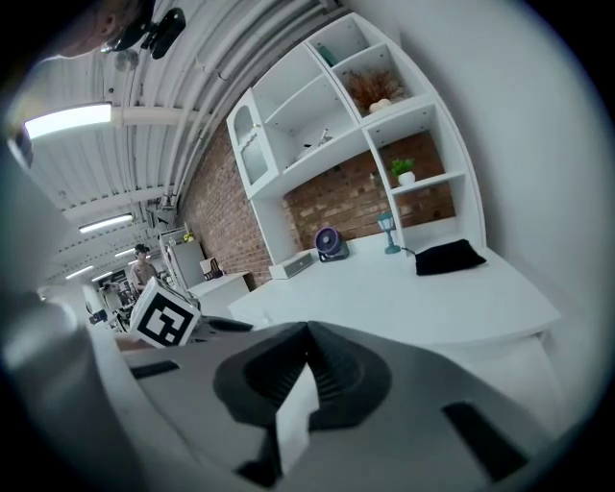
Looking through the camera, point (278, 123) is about 646 mm away.
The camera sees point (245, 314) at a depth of 507 mm.
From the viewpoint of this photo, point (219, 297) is 1291 mm away.
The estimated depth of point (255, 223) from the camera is 1350 mm.
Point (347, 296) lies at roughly 411 mm from the camera.
